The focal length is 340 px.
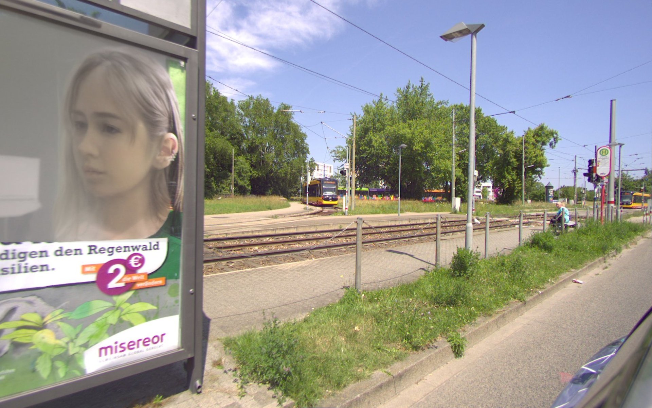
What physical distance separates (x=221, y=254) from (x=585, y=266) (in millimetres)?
8060

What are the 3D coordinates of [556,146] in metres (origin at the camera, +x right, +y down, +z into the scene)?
(38.95, -8.64, 55.90)

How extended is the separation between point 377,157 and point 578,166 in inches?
1950

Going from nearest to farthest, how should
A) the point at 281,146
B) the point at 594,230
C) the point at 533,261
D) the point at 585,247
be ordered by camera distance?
the point at 533,261 < the point at 585,247 < the point at 594,230 < the point at 281,146

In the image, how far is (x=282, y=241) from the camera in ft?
34.1

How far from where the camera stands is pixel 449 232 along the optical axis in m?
14.2

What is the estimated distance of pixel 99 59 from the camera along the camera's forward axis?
1779 mm

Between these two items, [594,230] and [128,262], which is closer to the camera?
[128,262]

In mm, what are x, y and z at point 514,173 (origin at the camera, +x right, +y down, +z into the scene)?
(30569, -4081, 53444)

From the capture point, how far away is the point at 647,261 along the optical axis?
8349 mm

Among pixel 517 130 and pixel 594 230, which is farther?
pixel 517 130

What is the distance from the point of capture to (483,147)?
65.3 meters

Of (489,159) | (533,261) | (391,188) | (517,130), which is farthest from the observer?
(489,159)

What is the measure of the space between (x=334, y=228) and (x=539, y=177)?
49729 millimetres

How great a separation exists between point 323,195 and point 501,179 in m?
34.1

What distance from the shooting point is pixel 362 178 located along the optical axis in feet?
200

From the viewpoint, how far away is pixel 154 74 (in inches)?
77.7

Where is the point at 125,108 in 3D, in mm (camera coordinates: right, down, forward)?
(-1094, -491, 1882)

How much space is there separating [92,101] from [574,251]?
31.1 ft

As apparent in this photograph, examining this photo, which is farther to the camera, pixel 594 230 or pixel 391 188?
pixel 391 188

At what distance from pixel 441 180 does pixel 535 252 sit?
177ft

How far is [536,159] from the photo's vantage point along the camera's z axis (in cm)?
5081

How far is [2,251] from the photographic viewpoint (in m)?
1.52
